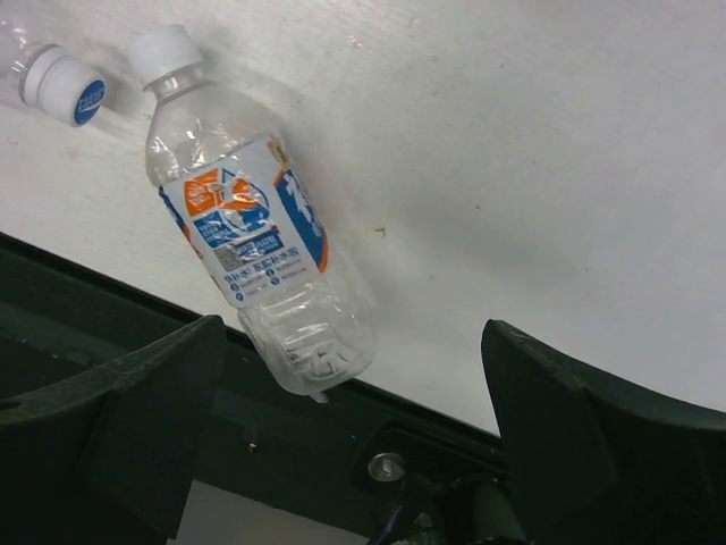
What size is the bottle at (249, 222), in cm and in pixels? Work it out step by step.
Actual span ≈ 19.3 cm
Opposite edges: (153, 30), (331, 386)
Apparent span = √((331 − 153)² + (386 − 30)²) = 398 px
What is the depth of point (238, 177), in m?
0.20
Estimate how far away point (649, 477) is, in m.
0.06
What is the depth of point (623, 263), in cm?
29.0
